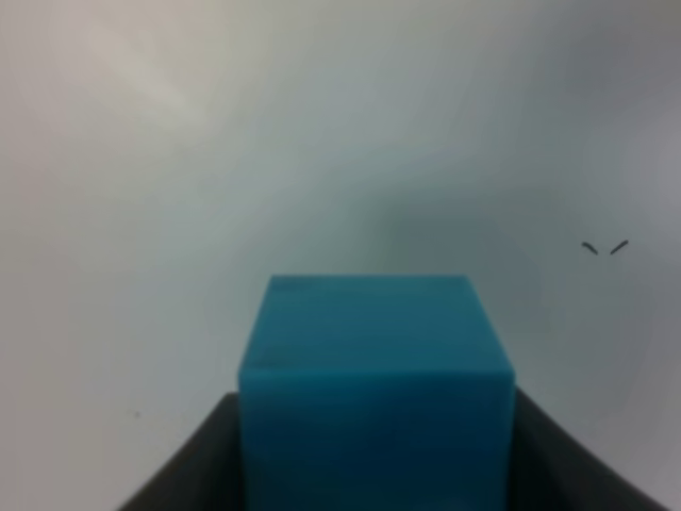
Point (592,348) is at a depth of 23.9 cm.
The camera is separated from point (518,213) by 22.1 cm.
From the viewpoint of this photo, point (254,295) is 22.5 cm away.
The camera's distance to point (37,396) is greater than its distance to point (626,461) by 13.8 cm.
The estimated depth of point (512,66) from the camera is 20.6 cm.
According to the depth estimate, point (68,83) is 20.0 cm from the camera.
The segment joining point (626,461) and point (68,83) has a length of 18.3 cm.
